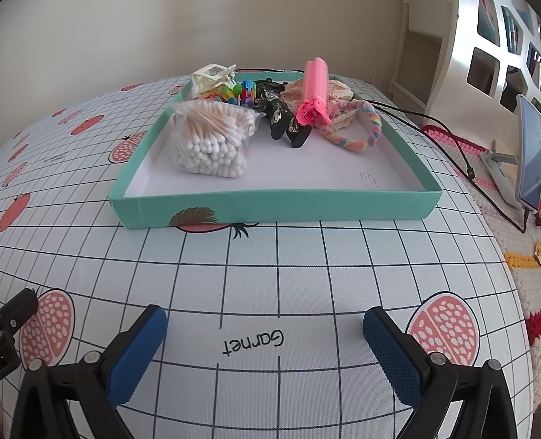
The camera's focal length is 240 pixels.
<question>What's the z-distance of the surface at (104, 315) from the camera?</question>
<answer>10.5 cm</answer>
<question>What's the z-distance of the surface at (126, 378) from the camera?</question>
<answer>5.7 cm</answer>
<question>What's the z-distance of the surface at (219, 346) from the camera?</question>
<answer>10.1 cm</answer>
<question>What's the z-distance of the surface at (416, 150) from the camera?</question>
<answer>23.9 cm</answer>
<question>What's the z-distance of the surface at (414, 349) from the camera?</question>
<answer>6.4 cm</answer>
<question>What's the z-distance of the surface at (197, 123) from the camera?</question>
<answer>17.1 cm</answer>
